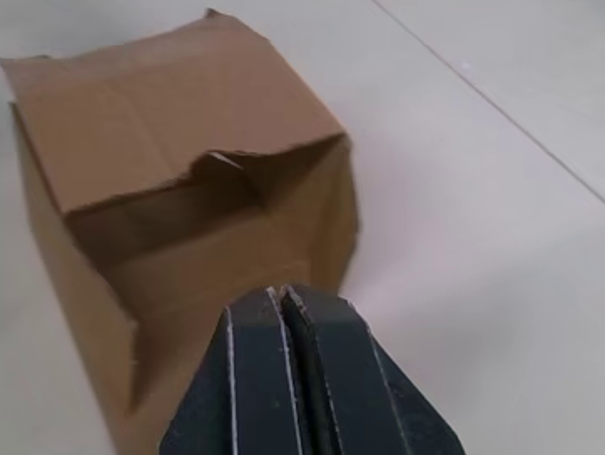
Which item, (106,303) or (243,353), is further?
(106,303)

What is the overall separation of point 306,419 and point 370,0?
1.241 feet

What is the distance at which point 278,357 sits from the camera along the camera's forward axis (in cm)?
7.1

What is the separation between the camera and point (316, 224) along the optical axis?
258mm

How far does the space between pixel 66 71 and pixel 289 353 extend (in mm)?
203

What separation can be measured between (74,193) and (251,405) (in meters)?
0.152

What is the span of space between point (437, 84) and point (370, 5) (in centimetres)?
7.8

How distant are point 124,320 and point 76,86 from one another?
9.6 centimetres

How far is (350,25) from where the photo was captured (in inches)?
15.39

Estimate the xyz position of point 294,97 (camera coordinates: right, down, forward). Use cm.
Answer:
(-0.3, -4.7, 24.4)

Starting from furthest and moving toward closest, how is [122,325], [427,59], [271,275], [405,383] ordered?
[427,59], [271,275], [122,325], [405,383]

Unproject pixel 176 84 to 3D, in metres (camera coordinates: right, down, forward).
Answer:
(-0.046, -0.052, 0.240)

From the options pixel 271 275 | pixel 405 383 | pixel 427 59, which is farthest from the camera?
pixel 427 59

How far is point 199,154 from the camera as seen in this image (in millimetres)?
218

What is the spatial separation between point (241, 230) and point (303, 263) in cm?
3.0

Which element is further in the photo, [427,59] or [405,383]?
[427,59]

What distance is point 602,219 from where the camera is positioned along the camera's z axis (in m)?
0.310

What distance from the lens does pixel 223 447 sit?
0.061 meters

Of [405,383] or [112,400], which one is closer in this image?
[405,383]

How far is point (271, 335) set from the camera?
74mm

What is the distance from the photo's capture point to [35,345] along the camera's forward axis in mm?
237

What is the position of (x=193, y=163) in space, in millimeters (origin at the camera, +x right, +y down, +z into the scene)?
(-36, -21, 215)

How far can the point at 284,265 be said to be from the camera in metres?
0.268
